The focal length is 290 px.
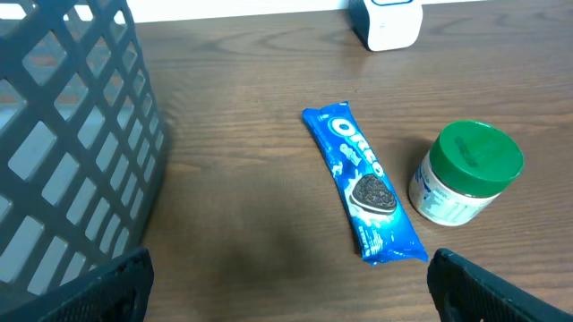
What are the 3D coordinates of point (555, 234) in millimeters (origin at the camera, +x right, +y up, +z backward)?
(260, -72, -281)

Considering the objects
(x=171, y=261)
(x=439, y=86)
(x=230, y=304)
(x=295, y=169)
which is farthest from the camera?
(x=439, y=86)

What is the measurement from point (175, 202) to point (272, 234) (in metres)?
0.106

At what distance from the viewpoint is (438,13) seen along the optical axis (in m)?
0.547

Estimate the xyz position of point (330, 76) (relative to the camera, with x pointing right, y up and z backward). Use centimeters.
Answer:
(6.2, 12.5, -42.8)

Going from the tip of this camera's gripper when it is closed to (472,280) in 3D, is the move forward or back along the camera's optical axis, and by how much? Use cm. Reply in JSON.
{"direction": "back", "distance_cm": 2.1}

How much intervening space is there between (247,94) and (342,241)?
0.773ft

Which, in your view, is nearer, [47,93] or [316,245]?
[47,93]

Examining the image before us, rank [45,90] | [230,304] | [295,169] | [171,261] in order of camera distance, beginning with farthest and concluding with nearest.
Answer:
1. [295,169]
2. [171,261]
3. [230,304]
4. [45,90]

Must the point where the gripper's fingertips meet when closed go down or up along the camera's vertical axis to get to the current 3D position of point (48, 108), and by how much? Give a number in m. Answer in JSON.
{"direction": "up", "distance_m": 0.060}

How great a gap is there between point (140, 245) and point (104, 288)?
220 mm

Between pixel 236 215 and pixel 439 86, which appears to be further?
pixel 439 86

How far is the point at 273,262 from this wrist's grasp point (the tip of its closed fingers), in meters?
0.177

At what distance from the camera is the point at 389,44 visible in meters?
0.462

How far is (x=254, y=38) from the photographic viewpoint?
0.488 m

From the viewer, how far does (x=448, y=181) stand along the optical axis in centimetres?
24.1

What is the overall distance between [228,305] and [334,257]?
0.329ft

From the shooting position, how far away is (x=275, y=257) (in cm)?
26.5

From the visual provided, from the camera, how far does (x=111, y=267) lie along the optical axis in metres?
0.080

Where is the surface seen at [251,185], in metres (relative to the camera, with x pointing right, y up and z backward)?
(-0.040, -0.026, -0.311)

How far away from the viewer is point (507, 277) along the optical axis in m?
0.256

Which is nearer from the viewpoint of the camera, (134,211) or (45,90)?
(45,90)

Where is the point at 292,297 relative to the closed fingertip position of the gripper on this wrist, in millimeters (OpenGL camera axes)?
(4, -81, -149)

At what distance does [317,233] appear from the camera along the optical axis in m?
0.280

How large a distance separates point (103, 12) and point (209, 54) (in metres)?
0.284

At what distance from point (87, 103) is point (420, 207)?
0.286m

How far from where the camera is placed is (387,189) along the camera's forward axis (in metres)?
0.278
